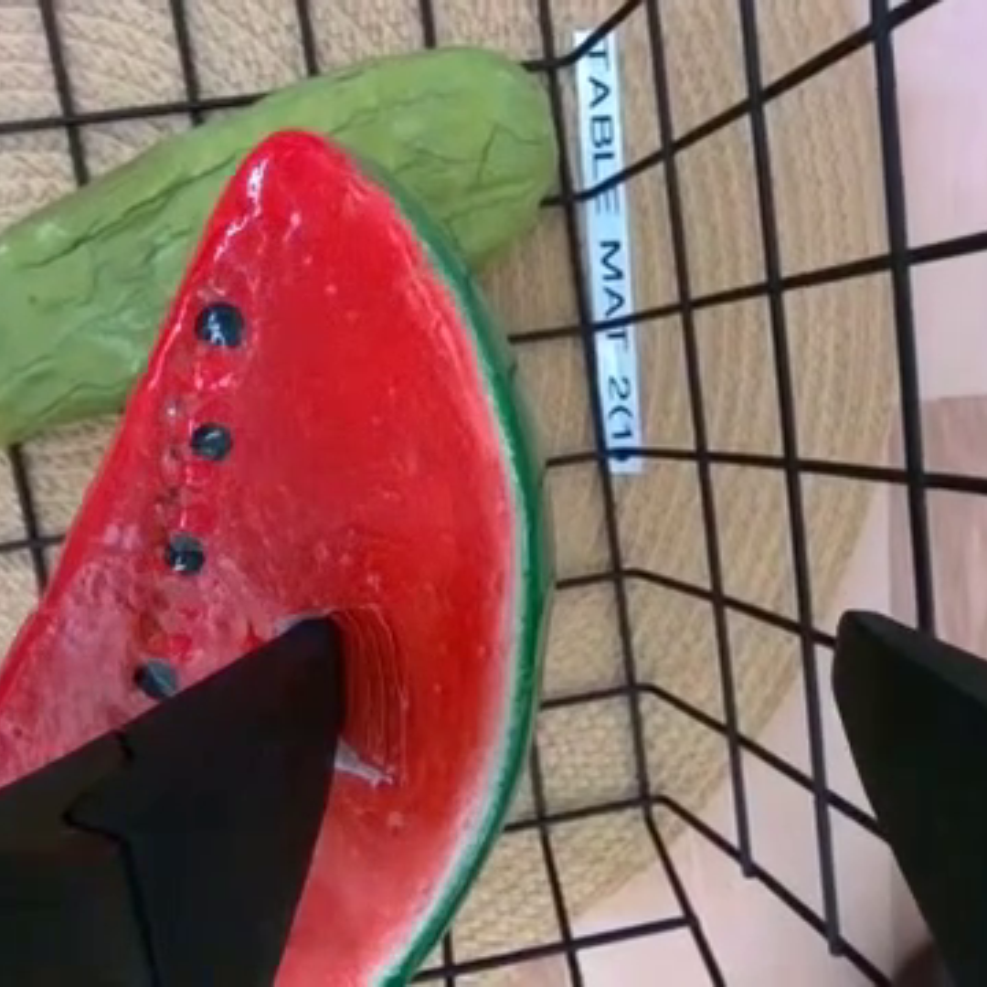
which object is farther from the fingertips, the green rind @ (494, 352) or the bumpy green vegetable? just the name please. Answer: bumpy green vegetable
Moving the bumpy green vegetable toward the watermelon slice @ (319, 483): up or down, as seen in the picture? Answer: down
Determine whether the watermelon slice must be displaced right or left in the image frame to align with the gripper. Answer: right
